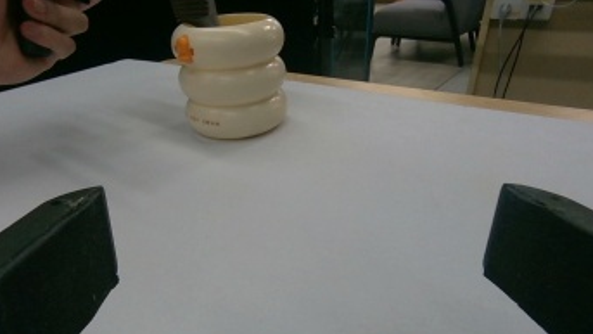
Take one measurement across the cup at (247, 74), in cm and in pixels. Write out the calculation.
True size ≈ 9.9 cm
Edge pixels: (178, 80), (285, 71)
Size in the image = √((285 − 178)² + (80 − 71)²) = 107 px
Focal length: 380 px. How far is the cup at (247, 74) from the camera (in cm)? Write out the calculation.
Depth = focal length × true size / size in the image = 380 × 9.9 / 107 = 35.2 cm
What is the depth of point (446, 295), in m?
0.186
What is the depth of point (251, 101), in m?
0.341
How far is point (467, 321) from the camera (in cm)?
17.2
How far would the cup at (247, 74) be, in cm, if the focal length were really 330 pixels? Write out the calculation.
Depth = focal length × true size / size in the image = 330 × 9.9 / 107 = 30.5 cm
